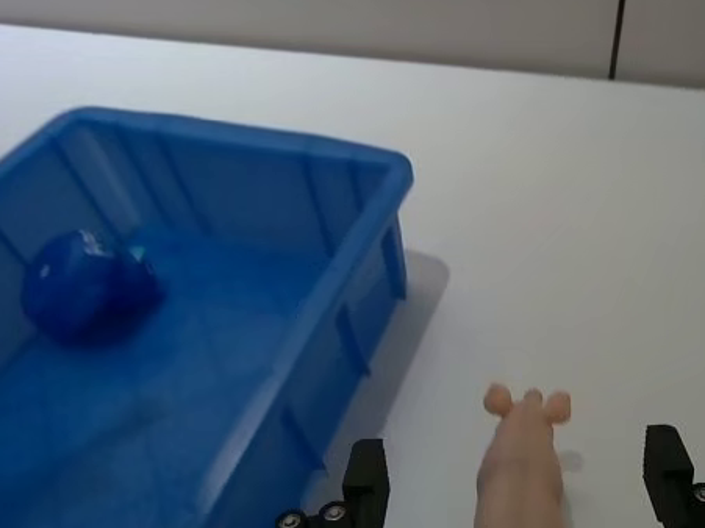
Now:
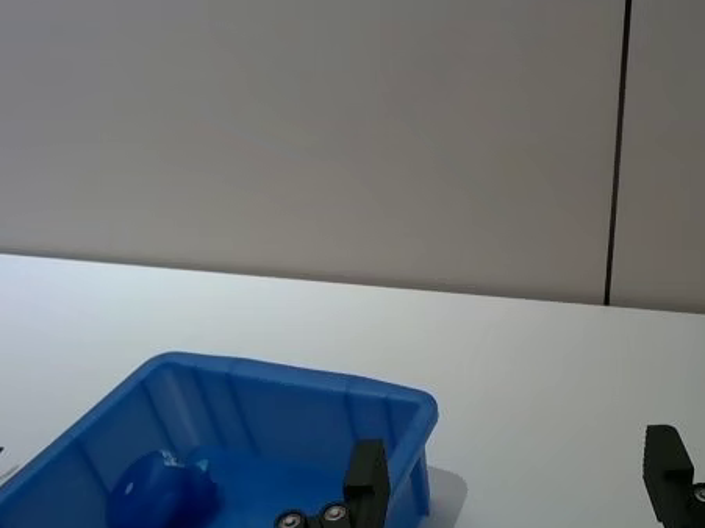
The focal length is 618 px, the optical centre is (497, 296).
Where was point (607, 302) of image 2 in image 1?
[612, 75]
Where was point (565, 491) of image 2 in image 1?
[559, 276]
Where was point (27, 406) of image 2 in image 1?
out of view
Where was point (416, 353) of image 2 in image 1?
[390, 130]
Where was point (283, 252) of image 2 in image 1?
[229, 11]
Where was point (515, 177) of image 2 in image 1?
out of view
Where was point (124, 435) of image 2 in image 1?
[37, 202]
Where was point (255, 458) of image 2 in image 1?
[205, 238]
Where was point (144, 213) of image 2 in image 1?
out of view
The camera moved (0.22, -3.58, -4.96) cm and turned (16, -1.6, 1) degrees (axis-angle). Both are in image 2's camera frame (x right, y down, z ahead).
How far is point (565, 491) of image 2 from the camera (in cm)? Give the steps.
Same point in image 1: (559, 276)
Lens distortion: small
Corrected for the turn = (559, 276) rotated by (-16, 1.6, -1) degrees = (580, 451)
Parallax in y = 451 - 491 = -40 px
Pixels from centre = 451 - 296 = 155 px
Depth = (focal length * move down - pixels from centre * move ahead) / parallax = (618 * (-3.58) - 155 * (-4.96)) / (-40) = (-2212.44 - (-768.8)) / (-40) = -1443.64 / (-40) = 36.1 cm
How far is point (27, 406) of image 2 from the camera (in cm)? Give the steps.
Same point in image 1: out of view, so can't triangulate
Depth by eye ≈ 43.3 cm
